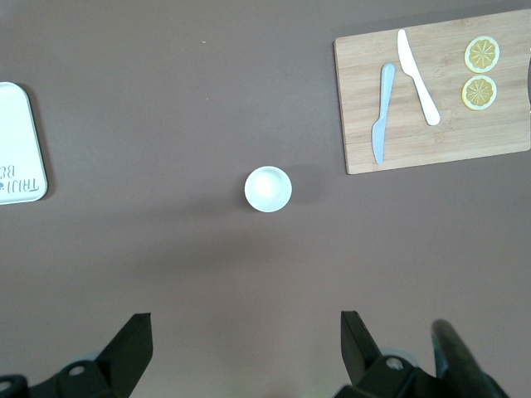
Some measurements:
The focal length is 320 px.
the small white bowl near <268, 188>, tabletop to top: 6 cm
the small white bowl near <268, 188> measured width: 8 cm
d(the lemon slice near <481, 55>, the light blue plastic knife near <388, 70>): 16 cm
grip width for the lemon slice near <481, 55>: 6 cm
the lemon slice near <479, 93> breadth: 6 cm
